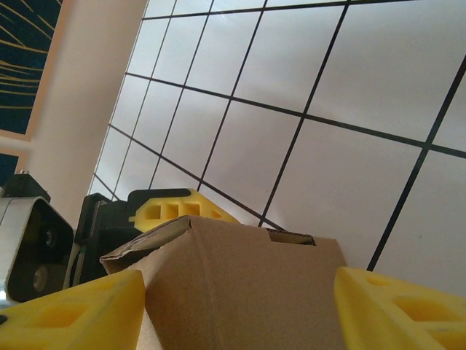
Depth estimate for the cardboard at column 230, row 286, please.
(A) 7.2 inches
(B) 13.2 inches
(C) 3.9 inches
C
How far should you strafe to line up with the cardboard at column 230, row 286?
0.1 inches to the left
